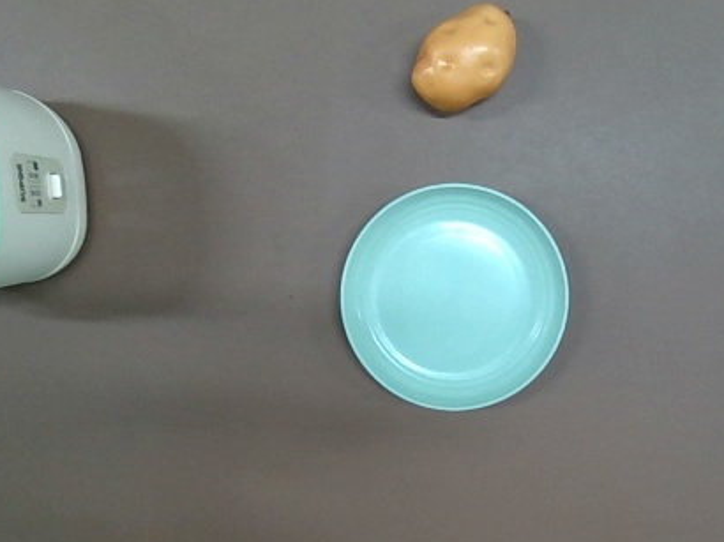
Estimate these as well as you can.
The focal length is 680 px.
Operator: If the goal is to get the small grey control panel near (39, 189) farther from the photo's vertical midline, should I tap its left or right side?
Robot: right
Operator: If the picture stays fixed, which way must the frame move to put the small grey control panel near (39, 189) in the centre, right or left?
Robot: left
